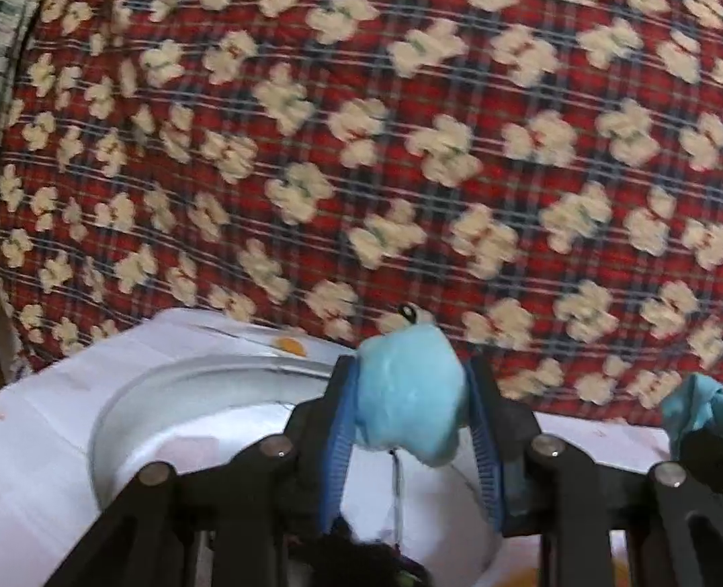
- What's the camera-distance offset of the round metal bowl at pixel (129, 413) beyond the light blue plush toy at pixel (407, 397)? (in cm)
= 14.7
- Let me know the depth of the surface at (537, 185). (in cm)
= 39.0
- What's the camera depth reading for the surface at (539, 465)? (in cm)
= 7.1
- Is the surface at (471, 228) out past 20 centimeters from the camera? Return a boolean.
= true
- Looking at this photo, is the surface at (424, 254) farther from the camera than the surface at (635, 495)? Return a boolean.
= true
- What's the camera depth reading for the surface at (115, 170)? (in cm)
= 55.2
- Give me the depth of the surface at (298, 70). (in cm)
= 41.2
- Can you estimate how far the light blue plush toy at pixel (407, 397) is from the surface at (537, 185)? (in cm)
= 35.6
